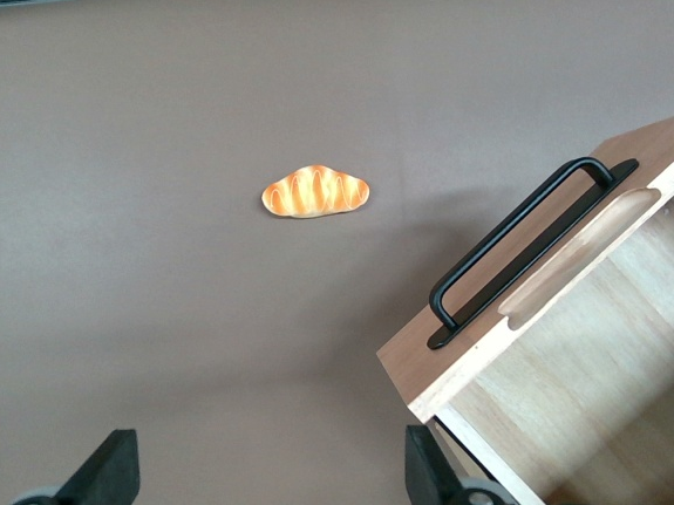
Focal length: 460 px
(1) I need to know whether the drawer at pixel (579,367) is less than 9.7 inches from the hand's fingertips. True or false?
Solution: False.
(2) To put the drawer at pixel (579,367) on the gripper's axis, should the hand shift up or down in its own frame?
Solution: Down.
